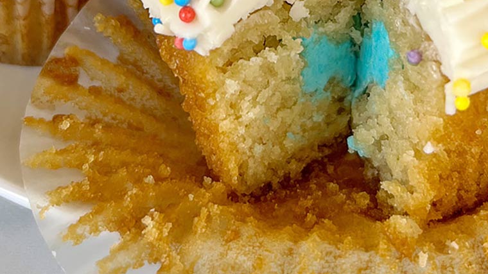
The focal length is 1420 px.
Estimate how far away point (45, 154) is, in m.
0.24
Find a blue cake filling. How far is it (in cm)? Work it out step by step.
Pixel: (347, 61)
Edges: (302, 70), (395, 52)
Size in the image = √((395 − 302)² + (70 − 52)²) = 95 px
Actual size ≈ 1.8 cm
Depth = focal length × actual size ÷ size in the image = 1420 × 1.8 ÷ 95 = 26.9 cm
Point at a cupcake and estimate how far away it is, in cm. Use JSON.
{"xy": [359, 20], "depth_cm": 26.3}
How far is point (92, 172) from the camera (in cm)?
24.0
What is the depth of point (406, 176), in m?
0.25
